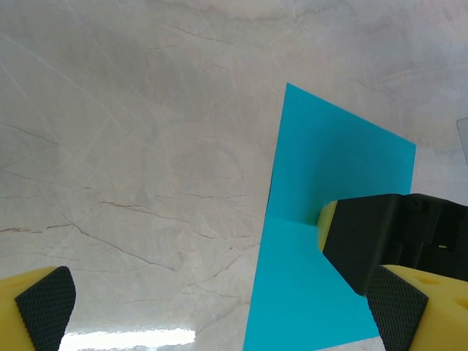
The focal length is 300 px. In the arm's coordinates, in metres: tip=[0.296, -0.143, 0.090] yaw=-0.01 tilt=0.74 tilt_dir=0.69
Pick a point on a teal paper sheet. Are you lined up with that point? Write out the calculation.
Teal paper sheet: pixel (333, 156)
Where the gripper would land if lowered straight down: (136, 236)
Gap right in the image ≈ 0.156 m
Gap up in the image ≈ 0.042 m
Image right, in the arm's axes = (cos(yaw), sin(yaw)) = (cos(-0.01), sin(-0.01)) = (1.000, -0.010)
Image up, in the arm's axes = (-sin(yaw), cos(yaw)) = (0.010, 1.000)
Move = gap right * image right + gap up * image up = 0.156 * (1.000, -0.010) + 0.042 * (0.010, 1.000) = (0.156, 0.040) m
New position = tip + move = (0.296, -0.143) + (0.156, 0.040) = (0.452, -0.103) m
Distance to move = sqrt(0.156^2 + 0.040^2) = 0.161 m
Lined up (within 0.02 m)? 0.161 >= 0.02, so no
